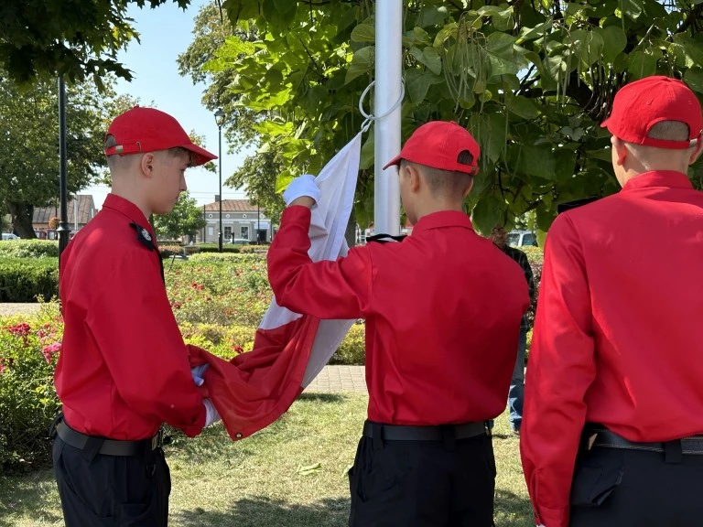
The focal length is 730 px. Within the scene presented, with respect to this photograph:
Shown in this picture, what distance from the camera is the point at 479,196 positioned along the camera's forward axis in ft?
11.3

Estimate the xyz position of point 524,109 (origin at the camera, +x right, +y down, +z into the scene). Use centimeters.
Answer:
(73, -65, 310)

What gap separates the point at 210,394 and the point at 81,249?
0.70 m

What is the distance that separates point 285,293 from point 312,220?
467 mm

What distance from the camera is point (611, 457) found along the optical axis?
6.62 ft

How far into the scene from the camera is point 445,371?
7.84 feet

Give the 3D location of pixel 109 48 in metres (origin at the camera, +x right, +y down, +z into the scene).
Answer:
(-1.77, -1.57, 5.36)

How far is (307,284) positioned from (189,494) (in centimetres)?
392

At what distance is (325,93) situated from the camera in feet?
12.1

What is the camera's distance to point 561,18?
3568mm

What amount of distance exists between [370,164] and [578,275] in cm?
129

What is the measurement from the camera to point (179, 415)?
246 cm

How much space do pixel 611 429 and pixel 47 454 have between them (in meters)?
5.62

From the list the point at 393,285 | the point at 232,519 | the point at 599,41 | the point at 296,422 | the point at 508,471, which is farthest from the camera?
the point at 296,422

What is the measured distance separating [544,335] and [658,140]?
651 millimetres

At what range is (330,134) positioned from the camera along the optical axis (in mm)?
3902

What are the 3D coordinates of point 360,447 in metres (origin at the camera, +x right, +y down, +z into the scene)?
(0.03, 0.63, 2.52)

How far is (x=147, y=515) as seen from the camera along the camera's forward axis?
2.44 meters

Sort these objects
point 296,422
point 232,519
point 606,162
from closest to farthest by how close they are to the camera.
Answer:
point 606,162
point 232,519
point 296,422

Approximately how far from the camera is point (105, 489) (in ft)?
7.86

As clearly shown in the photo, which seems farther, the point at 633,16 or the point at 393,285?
the point at 633,16

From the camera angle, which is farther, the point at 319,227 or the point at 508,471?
the point at 508,471
